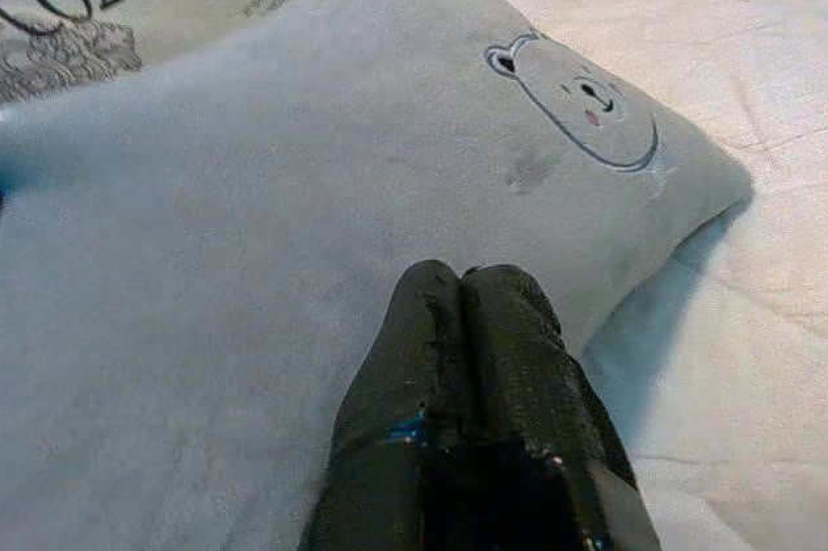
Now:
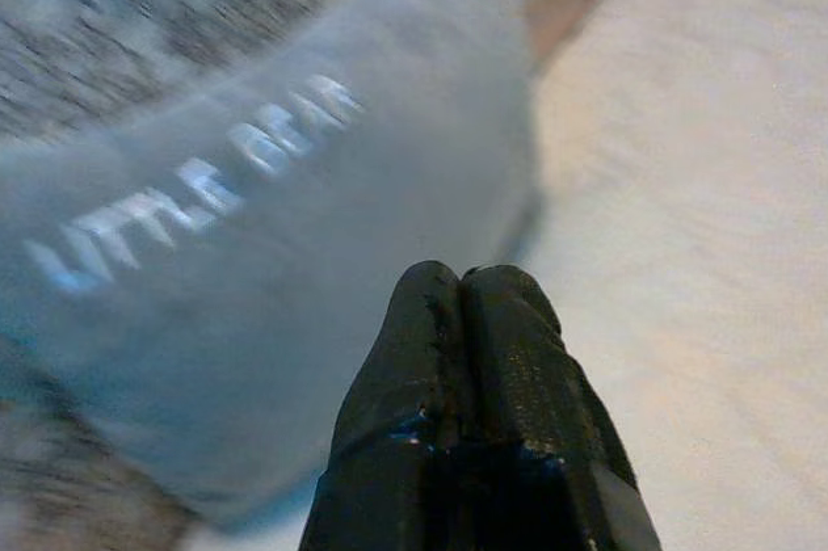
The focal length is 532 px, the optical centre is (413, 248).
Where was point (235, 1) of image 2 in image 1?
[48, 52]
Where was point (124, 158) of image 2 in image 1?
out of view
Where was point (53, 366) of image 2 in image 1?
out of view
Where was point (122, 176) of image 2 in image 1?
out of view
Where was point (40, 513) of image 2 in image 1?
out of view
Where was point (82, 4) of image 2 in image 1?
out of view
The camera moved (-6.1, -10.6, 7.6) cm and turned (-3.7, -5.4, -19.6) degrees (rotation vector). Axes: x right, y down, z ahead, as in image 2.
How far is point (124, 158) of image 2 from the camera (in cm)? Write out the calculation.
Match in image 1: out of view, so can't triangulate
Depth ≈ 23.8 cm
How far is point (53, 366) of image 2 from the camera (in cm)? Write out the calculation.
Match in image 1: out of view, so can't triangulate
Depth ≈ 23.3 cm
